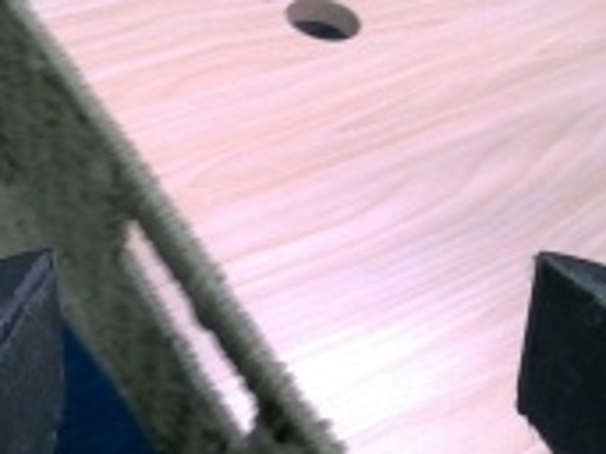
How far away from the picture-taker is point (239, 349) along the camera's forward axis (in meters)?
0.189

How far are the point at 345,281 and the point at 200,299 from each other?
171 mm

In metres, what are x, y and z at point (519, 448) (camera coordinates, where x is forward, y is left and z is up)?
(0.323, -0.088, -0.092)

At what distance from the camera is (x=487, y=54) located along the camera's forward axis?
525 millimetres

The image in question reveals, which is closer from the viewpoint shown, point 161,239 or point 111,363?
point 161,239

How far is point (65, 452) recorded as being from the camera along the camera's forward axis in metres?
0.229

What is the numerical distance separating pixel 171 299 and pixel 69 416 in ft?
0.343

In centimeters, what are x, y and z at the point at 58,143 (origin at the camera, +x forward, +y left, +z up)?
(27.0, 8.8, 3.0)

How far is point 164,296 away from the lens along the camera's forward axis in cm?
33.8

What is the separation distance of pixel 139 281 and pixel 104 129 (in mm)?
53

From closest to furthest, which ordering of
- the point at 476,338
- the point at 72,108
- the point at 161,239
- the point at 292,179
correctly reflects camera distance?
the point at 161,239 → the point at 72,108 → the point at 476,338 → the point at 292,179

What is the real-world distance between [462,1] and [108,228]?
15.52 inches

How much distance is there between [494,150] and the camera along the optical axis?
0.457 metres

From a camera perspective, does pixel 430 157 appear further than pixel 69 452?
Yes

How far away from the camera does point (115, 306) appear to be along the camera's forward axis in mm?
275

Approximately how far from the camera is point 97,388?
0.246m

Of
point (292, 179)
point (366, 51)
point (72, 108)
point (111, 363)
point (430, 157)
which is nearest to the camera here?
point (72, 108)

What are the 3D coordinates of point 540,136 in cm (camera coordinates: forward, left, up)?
(47.5, -13.9, 5.3)

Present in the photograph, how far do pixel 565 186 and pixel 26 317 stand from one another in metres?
0.406

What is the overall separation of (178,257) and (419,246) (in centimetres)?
20.7

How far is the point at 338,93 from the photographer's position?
0.464 metres

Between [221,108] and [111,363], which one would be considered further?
[221,108]

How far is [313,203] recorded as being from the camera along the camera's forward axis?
1.294 feet
